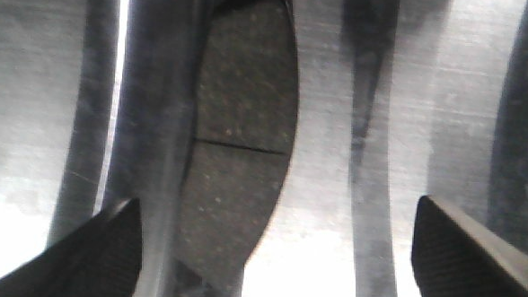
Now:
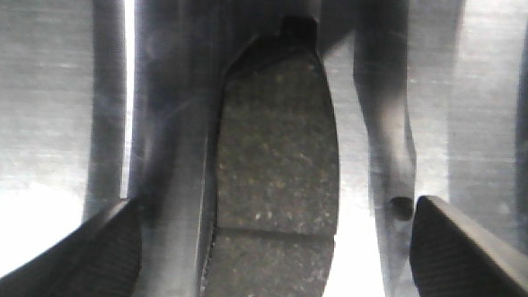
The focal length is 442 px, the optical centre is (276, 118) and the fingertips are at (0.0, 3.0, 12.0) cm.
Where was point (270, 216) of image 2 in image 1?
[238, 133]
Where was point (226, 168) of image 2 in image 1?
[206, 88]
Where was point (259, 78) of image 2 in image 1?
[237, 15]
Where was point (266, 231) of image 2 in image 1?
[234, 146]
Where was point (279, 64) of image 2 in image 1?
[254, 5]
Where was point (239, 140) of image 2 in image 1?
[218, 66]
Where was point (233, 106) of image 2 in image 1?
[215, 37]
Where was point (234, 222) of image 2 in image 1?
[209, 136]
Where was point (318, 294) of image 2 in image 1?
[273, 202]
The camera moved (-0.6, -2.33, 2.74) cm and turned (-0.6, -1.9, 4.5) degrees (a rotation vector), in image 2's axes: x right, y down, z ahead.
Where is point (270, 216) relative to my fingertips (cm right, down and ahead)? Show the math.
Match in image 1: (238, 133)
Lens distortion: small
Corrected for the turn = (238, 133) rotated by (0.6, 1.9, -4.5) degrees = (254, 131)
Parallax in y = 131 - 216 = -85 px
Pixels from centre = 131 - 118 = 13 px
Depth = (focal length * move down - pixels from centre * move ahead) / parallax = (442 * (-2.33) - 13 * 2.74) / (-85) = (-1029.86 - 35.62) / (-85) = -1065.48 / (-85) = 12.5 cm
Right of the camera = (x - centre x) * depth / focal length = (270 - 276) * 12.5 / 442 = -0.2 cm
Down from the camera = (y - centre y) * depth / focal length = (216 - 118) * 12.5 / 442 = 2.8 cm
From the fingertips = (right, down, depth) - fingertips = (-0.2, 2.8, 12.5) - (0.0, 3.0, 12.0) = (-0.2, -0.2, 0.5) cm
Between the fingers? maybe
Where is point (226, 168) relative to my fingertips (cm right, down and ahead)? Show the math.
Match in image 1: (206, 88)
Lens distortion: small
Corrected for the turn = (206, 88) rotated by (0.6, 1.9, -4.5) degrees = (219, 88)
Parallax in y = 88 - 168 = -80 px
Pixels from centre = 88 - 118 = -30 px
Depth = (focal length * move down - pixels from centre * move ahead) / parallax = (442 * (-2.33) - (-30) * 2.74) / (-80) = (-1029.86 - (-82.2)) / (-80) = -947.66 / (-80) = 11.8 cm
Right of the camera = (x - centre x) * depth / focal length = (226 - 276) * 11.8 / 442 = -1.3 cm
Down from the camera = (y - centre y) * depth / focal length = (168 - 118) * 11.8 / 442 = 1.3 cm
From the fingertips = (right, down, depth) - fingertips = (-1.3, 1.3, 11.8) - (0.0, 3.0, 12.0) = (-1.3, -1.7, -0.2) cm
Between the fingers? maybe
